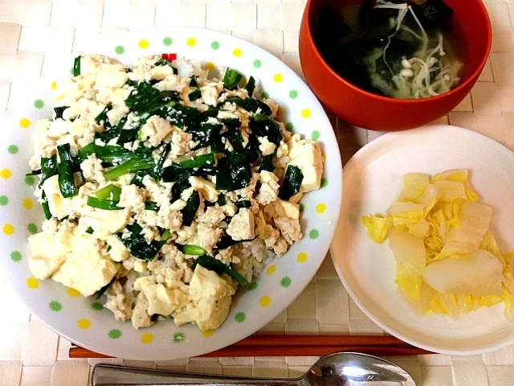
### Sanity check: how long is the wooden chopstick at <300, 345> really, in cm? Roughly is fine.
23

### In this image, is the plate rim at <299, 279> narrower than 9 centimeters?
No.

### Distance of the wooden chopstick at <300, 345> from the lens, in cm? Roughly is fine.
44

